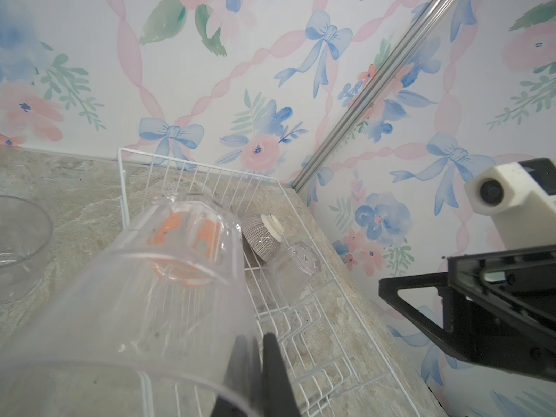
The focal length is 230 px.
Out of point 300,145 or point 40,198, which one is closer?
point 40,198

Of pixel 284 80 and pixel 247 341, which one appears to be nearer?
pixel 247 341

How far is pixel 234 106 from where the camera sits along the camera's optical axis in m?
0.55

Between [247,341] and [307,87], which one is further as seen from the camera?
[307,87]

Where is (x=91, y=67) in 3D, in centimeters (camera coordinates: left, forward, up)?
(30.4, 35.1, 21.5)

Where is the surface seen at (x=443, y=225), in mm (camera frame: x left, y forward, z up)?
(-406, 629, -40)

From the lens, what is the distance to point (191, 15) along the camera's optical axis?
38.5 centimetres

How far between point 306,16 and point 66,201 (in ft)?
1.83

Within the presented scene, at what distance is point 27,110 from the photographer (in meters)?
0.34

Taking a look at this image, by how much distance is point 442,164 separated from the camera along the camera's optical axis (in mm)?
636

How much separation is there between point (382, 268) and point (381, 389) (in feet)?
1.02

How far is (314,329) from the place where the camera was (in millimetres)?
478

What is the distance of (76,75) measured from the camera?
0.35 m

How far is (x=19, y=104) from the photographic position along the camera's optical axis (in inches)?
12.91

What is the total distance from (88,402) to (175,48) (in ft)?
1.62

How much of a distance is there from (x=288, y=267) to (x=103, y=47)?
0.45m

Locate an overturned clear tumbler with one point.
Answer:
(288, 275)

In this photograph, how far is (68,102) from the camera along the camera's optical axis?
1.191 ft

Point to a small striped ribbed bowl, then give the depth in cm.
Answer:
[260,238], 45.6 cm

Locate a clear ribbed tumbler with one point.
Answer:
(140,307)
